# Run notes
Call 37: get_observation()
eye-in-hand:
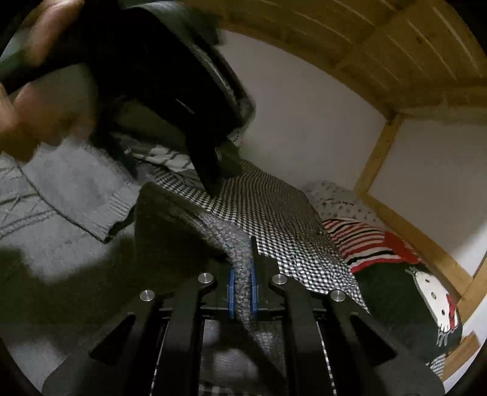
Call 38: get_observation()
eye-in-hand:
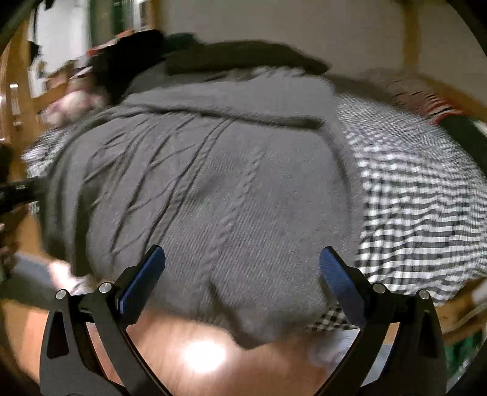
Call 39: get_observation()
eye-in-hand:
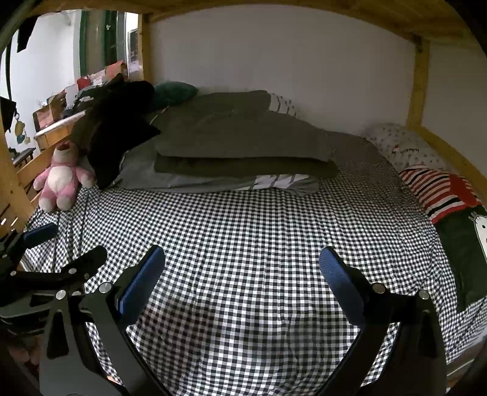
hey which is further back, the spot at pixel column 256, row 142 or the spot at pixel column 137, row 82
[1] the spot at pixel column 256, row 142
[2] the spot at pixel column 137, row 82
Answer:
[2] the spot at pixel column 137, row 82
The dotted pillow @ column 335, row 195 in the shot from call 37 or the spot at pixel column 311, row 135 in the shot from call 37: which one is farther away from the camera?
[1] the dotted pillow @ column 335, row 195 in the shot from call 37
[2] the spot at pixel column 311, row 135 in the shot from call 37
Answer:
[2] the spot at pixel column 311, row 135 in the shot from call 37
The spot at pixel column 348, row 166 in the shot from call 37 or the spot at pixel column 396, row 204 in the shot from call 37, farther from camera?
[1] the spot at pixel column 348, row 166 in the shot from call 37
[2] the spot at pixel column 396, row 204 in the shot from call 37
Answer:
[1] the spot at pixel column 348, row 166 in the shot from call 37
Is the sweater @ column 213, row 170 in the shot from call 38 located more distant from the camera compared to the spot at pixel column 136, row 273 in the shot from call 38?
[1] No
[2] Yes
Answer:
[2] Yes
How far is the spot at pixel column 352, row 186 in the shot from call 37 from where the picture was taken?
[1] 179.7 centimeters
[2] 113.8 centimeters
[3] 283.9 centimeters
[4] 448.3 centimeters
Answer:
[2] 113.8 centimeters
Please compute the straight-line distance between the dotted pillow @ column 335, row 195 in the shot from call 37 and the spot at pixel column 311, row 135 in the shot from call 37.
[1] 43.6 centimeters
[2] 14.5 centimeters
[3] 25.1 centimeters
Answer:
[1] 43.6 centimeters
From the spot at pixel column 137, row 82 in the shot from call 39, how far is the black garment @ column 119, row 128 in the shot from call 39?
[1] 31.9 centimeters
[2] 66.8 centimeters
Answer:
[1] 31.9 centimeters
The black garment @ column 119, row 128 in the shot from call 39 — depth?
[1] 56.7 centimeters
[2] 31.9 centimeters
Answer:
[1] 56.7 centimeters
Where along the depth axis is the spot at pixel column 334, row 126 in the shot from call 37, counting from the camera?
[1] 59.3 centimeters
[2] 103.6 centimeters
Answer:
[2] 103.6 centimeters
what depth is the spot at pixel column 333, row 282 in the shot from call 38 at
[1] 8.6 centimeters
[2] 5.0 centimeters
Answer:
[1] 8.6 centimeters
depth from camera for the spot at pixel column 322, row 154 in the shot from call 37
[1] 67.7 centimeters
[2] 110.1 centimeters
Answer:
[2] 110.1 centimeters
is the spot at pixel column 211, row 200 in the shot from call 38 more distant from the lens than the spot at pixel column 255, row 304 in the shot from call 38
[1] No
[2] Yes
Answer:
[2] Yes
